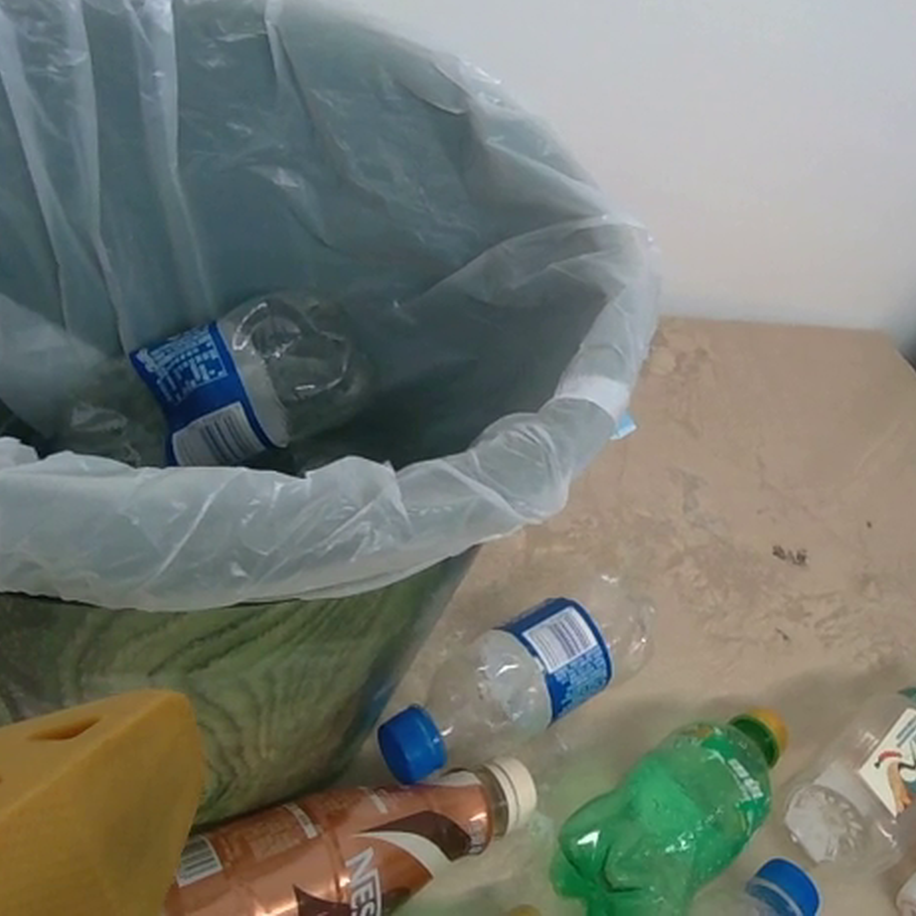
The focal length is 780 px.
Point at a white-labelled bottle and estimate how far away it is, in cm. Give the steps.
Location: (545, 662)
Endpoints: (388, 764), (643, 598)
Size in the image = sqrt((643 - 388)**2 + (764 - 598)**2) = 304 px
Physical size ~ 15.9 cm
Depth = focal length * physical size / size in the image = 780 * 15.9 / 304 = 40.8 cm
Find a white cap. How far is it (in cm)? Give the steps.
Location: (513, 777)
Endpoints: (506, 759), (524, 822)
Size in the image = sqrt((524 - 506)**2 + (822 - 759)**2) = 66 px
Physical size ~ 2.8 cm
Depth = focal length * physical size / size in the image = 780 * 2.8 / 66 = 33.1 cm
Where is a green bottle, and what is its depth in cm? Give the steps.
Location: (650, 841)
Endpoints: (633, 769), (728, 865)
Size in the image = sqrt((728 - 633)**2 + (865 - 769)**2) = 135 px
Physical size ~ 6.0 cm
Depth = focal length * physical size / size in the image = 780 * 6.0 / 135 = 34.7 cm
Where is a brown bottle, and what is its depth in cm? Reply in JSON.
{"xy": [354, 851], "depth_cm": 29.1}
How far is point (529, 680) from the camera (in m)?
0.37
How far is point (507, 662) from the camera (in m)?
0.37
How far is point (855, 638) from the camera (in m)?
0.54
